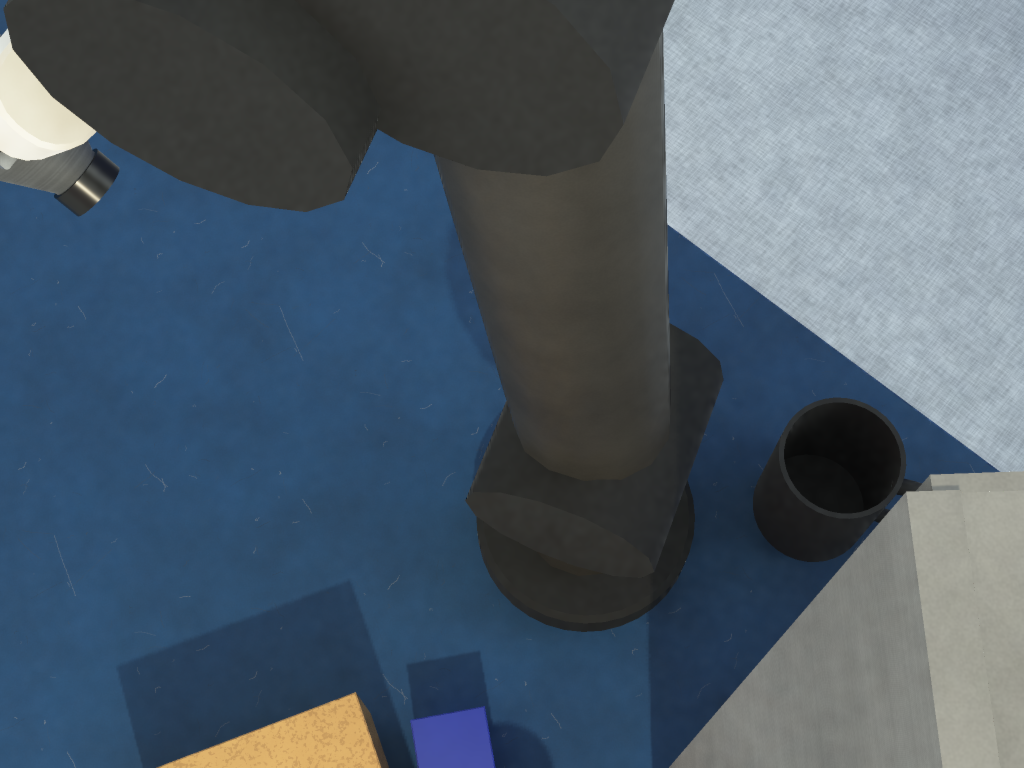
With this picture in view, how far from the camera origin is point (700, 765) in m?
0.652

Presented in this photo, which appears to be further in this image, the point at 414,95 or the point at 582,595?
the point at 582,595

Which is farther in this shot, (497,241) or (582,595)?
(582,595)

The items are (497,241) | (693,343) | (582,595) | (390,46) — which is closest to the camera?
(390,46)

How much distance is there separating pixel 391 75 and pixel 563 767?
0.598m

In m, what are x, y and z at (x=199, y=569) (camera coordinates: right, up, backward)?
(-0.197, -0.117, -0.940)

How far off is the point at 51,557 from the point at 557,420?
43.8 centimetres

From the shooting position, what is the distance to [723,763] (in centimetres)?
57.8

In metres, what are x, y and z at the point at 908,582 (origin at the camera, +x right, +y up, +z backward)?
(0.079, -0.040, -0.298)

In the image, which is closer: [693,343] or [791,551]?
[693,343]

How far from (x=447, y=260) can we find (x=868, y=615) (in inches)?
27.73

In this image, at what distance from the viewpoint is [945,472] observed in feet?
3.143

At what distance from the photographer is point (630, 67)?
36.2 cm

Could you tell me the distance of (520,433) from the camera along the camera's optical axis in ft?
2.319

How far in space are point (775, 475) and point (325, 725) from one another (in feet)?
0.962

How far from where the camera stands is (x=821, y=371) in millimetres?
983

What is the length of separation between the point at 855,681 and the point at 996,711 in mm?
67

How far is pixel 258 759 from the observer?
815 mm

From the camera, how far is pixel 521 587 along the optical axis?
2.950 feet

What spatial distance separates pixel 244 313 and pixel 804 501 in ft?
1.298

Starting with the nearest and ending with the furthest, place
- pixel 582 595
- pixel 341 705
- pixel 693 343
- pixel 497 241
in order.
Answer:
pixel 497 241 → pixel 693 343 → pixel 341 705 → pixel 582 595

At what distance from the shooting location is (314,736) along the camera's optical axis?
32.24 inches

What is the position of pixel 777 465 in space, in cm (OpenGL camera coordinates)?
(15.3, -4.7, -85.9)
